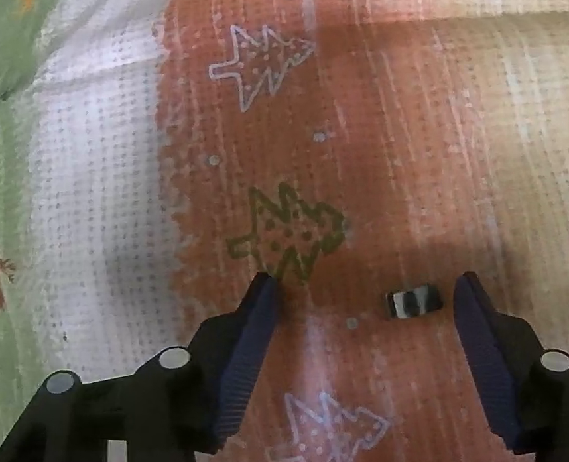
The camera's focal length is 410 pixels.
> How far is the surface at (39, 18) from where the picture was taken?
About 17.1 cm.
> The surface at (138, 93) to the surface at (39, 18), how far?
About 9.8 cm.
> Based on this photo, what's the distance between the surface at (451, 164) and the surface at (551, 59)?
About 6.3 cm.
